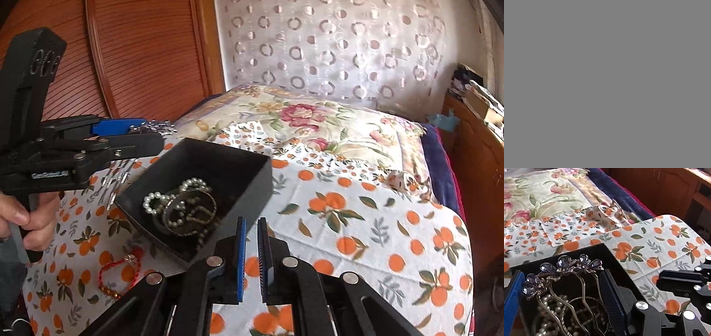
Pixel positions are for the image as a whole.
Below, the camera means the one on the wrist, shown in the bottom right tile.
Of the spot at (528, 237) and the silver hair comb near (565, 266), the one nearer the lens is the silver hair comb near (565, 266).
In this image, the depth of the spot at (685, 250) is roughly 348 mm.
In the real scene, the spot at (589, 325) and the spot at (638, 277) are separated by 117 mm, point to point.
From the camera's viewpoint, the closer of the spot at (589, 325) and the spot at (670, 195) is the spot at (589, 325).
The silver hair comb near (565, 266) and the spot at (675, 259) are 259 mm apart.
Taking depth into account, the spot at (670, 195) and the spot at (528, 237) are 1200 mm apart.
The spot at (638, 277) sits 274 mm from the camera.
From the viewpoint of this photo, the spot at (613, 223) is 764 mm away.
